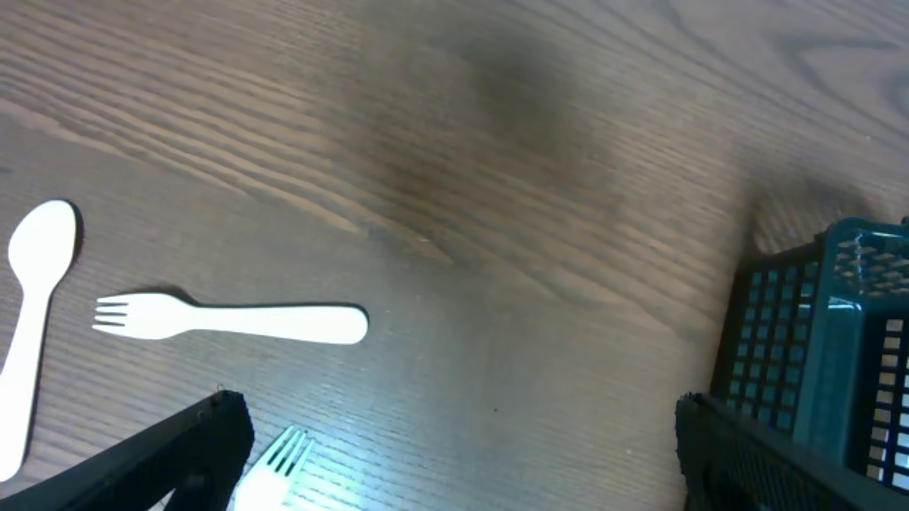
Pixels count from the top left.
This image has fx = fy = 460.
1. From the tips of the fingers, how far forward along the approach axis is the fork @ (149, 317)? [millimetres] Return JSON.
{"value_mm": 159}
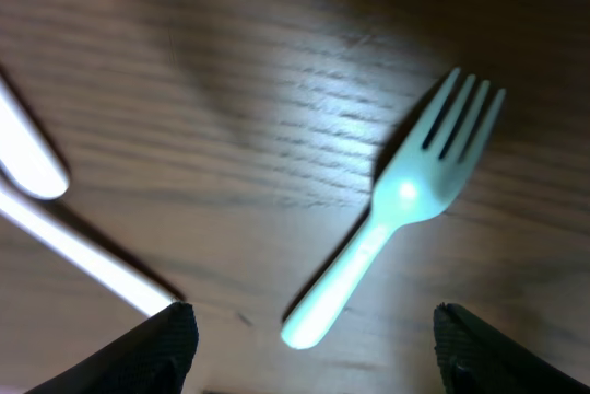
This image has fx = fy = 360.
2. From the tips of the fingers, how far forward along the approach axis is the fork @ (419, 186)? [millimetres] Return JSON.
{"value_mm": 29}
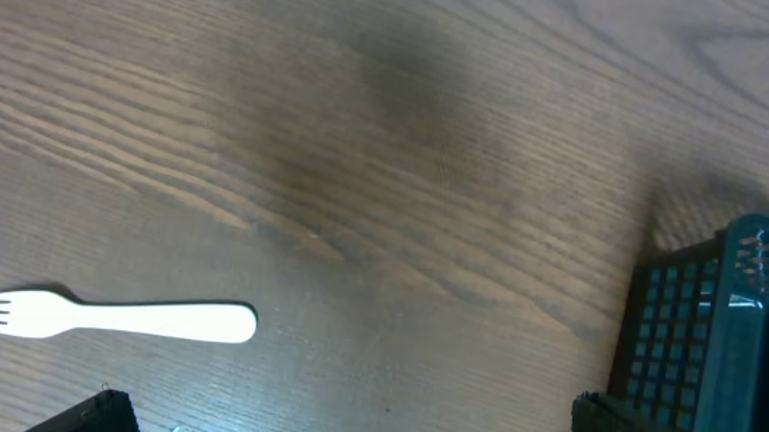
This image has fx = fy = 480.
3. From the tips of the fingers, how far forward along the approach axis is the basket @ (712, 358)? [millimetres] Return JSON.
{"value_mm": 122}
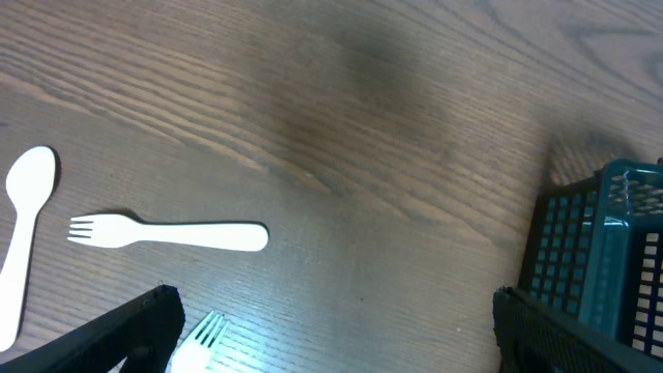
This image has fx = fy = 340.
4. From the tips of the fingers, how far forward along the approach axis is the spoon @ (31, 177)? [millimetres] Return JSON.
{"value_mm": 178}
